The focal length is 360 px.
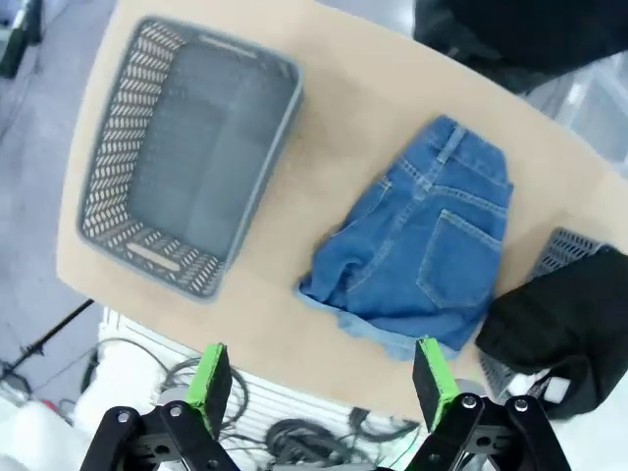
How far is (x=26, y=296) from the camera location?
163.3cm

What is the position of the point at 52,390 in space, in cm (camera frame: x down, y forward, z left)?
(107.0, 184.3, 183.1)

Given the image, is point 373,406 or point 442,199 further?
point 373,406

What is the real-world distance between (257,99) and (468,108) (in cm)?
29.9

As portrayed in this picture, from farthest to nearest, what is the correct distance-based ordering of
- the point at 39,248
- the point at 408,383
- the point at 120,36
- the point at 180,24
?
the point at 39,248 → the point at 408,383 → the point at 120,36 → the point at 180,24

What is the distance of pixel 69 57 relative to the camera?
1.23m

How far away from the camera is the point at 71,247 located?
21.87 inches

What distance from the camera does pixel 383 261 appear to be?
481 mm

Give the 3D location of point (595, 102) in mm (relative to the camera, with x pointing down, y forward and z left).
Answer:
(-590, 1114, -1232)

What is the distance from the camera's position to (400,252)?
0.48m

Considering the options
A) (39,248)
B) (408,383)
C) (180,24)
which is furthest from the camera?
(39,248)

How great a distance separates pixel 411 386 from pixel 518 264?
286 mm

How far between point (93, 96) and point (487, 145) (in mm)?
596

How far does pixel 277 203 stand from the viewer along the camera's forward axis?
510mm

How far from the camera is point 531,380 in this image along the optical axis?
1.449 feet

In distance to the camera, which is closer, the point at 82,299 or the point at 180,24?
the point at 180,24

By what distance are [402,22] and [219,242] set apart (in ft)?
3.80

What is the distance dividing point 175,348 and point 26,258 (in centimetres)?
154.3

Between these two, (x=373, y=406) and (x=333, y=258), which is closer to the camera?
(x=333, y=258)

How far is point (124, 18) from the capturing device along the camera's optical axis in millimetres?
434

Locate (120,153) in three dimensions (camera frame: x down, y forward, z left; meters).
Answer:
(-0.117, 0.436, 0.269)

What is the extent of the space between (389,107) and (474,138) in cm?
12.6

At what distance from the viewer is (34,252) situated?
5.062 feet
